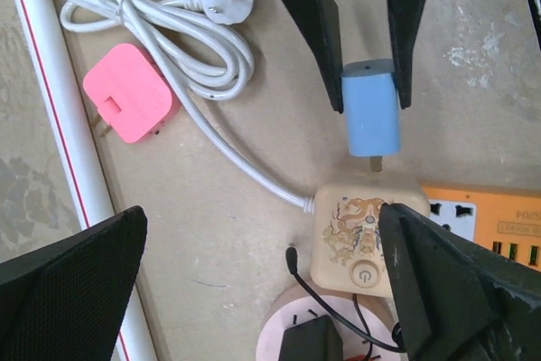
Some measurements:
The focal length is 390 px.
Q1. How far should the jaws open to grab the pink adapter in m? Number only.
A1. 0.067

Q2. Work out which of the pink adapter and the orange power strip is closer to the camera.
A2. orange power strip

